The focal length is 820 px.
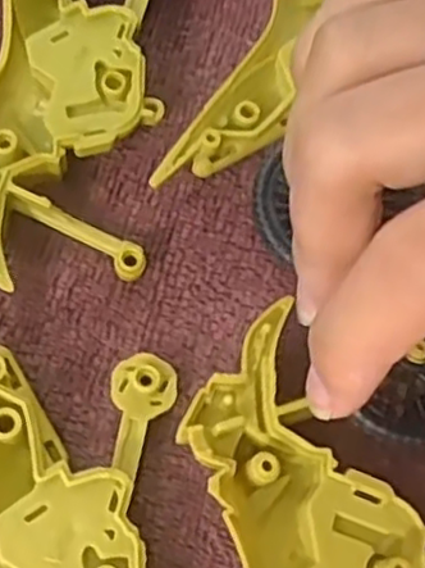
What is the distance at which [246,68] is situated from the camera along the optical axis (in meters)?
0.202

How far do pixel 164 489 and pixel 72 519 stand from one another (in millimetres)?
22

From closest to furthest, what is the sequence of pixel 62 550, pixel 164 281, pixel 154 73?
1. pixel 62 550
2. pixel 164 281
3. pixel 154 73

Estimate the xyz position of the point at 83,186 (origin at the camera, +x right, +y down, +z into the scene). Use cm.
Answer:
(-3.2, -2.4, 19.9)

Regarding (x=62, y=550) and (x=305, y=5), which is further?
(x=305, y=5)

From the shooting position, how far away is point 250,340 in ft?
0.575

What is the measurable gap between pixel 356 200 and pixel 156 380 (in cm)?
6.1

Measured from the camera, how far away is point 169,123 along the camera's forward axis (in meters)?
0.209

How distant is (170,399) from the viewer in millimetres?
178

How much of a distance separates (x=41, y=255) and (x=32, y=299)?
0.036ft

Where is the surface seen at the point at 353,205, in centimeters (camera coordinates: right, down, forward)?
(2.5, -1.4, 14.5)

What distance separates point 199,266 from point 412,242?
0.070 m

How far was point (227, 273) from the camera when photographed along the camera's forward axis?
19.4 centimetres

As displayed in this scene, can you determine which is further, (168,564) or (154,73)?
(154,73)

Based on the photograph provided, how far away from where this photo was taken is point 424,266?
0.437 feet

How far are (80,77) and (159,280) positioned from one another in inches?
2.12

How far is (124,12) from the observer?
20.2 cm

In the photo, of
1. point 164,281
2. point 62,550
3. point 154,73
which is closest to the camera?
point 62,550

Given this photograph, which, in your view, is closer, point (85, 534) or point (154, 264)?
point (85, 534)

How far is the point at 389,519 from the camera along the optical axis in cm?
16.8

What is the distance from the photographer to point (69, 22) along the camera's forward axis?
0.200m

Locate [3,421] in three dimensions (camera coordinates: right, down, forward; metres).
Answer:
(-0.043, 0.028, 0.166)
